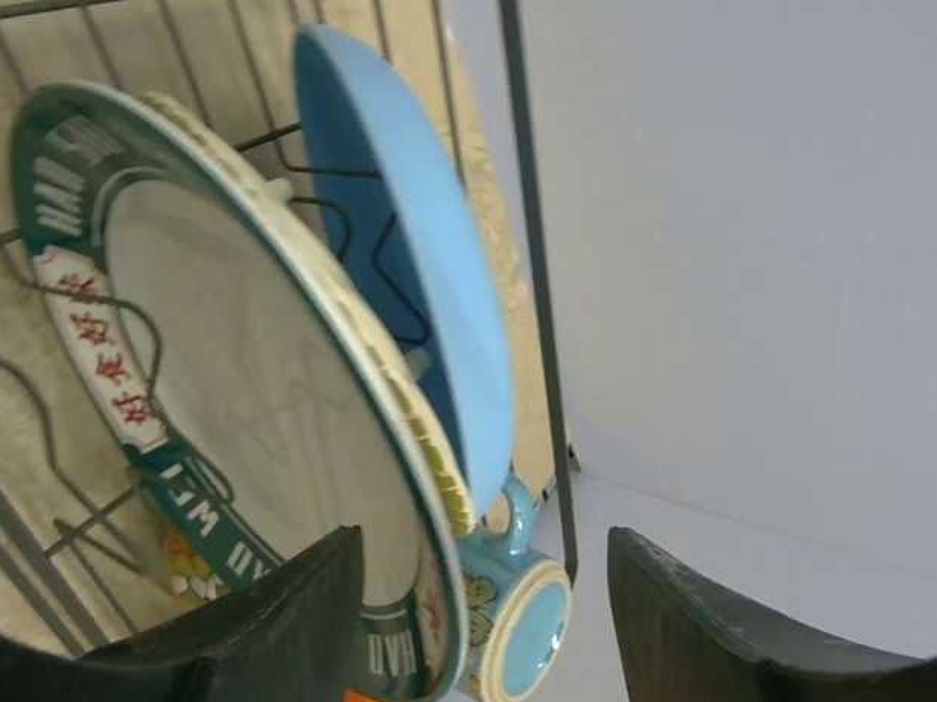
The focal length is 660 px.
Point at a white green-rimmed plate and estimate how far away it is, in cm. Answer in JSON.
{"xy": [158, 228], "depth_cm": 18.4}
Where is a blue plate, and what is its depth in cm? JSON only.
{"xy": [414, 259], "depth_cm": 17.7}
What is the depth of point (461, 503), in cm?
17.8
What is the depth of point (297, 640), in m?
0.09
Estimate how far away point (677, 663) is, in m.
0.09
